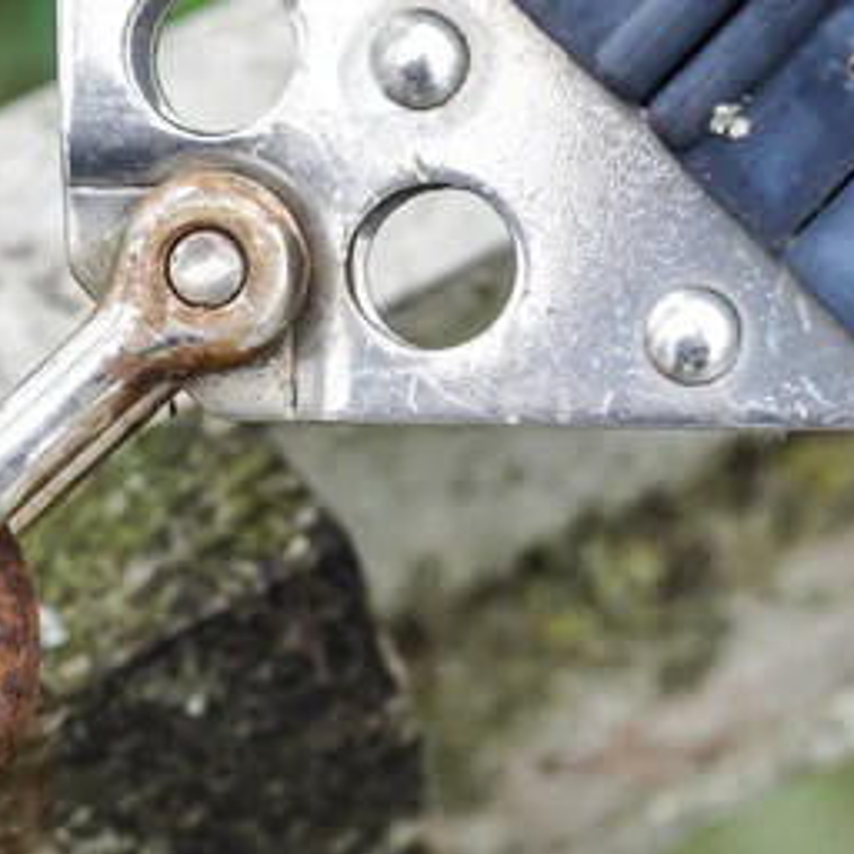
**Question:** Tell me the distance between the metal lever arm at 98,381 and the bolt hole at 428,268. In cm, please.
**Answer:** 7.9

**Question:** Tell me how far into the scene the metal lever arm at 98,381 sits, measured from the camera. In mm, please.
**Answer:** 240

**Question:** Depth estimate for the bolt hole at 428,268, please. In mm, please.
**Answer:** 311

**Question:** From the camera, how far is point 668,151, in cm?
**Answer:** 23.9

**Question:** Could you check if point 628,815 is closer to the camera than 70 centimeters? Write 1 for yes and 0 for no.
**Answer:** 1

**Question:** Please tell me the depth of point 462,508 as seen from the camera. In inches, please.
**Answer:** 13.4

